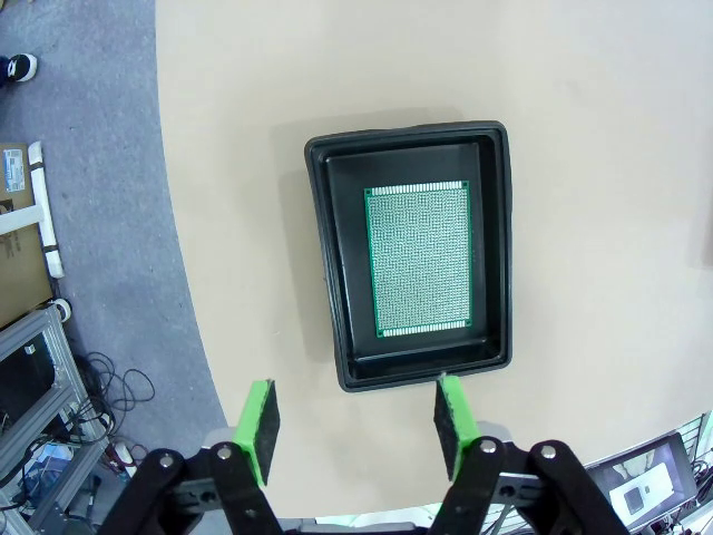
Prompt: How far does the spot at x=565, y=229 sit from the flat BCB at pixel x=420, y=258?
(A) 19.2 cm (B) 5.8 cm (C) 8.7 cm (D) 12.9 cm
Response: (D)

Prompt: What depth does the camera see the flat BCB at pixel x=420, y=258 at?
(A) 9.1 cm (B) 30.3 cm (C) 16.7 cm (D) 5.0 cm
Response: (B)

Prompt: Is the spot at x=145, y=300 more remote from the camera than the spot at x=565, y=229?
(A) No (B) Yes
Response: (B)

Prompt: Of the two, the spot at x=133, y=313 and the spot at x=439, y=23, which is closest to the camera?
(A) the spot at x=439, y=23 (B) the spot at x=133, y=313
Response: (A)

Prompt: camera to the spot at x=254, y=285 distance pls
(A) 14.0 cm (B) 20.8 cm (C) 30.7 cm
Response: (C)

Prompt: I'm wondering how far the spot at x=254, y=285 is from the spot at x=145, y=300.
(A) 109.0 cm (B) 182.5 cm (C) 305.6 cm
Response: (A)

